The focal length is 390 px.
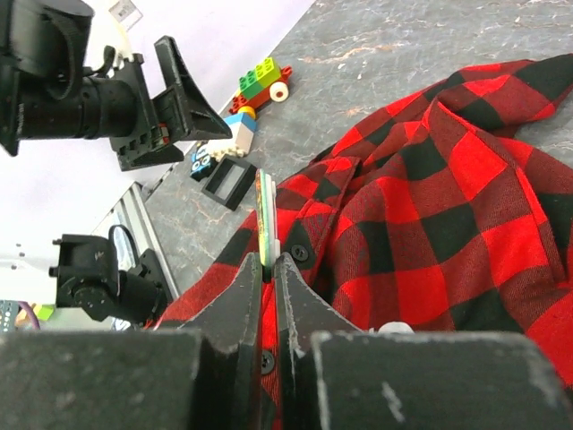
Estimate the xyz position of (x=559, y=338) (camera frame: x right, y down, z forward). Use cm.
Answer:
(15.1, 6.8, 21.7)

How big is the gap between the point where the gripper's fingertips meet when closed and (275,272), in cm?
3.0

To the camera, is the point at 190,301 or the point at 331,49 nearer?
the point at 190,301

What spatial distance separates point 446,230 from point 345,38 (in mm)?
382

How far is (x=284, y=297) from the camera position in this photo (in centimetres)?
9.7

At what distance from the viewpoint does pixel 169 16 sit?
644 millimetres

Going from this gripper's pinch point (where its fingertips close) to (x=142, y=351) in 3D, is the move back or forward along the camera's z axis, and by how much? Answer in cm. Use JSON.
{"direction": "back", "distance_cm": 11.7}

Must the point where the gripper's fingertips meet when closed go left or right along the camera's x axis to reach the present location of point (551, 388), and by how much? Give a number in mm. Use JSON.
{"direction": "right", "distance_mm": 29}

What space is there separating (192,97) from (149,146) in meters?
0.067

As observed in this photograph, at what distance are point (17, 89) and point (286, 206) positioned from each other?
0.224m

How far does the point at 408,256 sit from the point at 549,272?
86 millimetres

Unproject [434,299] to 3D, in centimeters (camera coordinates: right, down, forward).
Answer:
(10.3, 5.9, 27.2)

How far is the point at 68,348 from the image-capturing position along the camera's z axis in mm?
33

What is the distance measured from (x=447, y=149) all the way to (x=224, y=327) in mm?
288

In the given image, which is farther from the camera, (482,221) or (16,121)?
(16,121)

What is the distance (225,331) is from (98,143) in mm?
724

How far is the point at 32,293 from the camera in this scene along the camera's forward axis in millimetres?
420

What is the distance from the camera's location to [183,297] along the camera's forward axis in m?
0.206

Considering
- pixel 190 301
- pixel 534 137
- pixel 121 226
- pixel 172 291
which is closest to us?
pixel 190 301

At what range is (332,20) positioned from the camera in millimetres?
605

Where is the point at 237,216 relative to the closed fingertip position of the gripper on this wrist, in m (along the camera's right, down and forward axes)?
(-0.061, -0.015, 0.381)

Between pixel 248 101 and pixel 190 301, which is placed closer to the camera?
pixel 190 301

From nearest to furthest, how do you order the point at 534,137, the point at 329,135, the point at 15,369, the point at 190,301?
the point at 15,369 < the point at 190,301 < the point at 534,137 < the point at 329,135

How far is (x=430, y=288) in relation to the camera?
276 mm

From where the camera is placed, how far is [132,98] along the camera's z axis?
36.7 cm

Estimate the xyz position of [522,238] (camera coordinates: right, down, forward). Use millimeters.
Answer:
(156, 16, 260)

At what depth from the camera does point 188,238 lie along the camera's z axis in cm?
57.6
